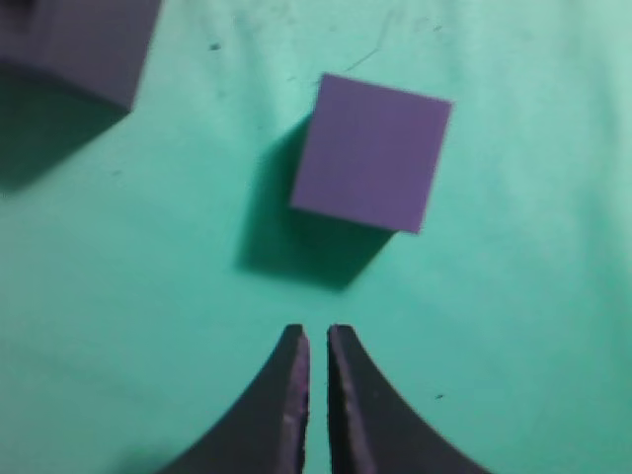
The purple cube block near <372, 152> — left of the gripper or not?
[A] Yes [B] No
B
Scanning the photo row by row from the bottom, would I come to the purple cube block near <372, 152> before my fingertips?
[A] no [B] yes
A
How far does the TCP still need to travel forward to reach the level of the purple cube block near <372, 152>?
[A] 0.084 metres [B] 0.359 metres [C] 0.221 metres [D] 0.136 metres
A
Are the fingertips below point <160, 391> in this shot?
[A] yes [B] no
B
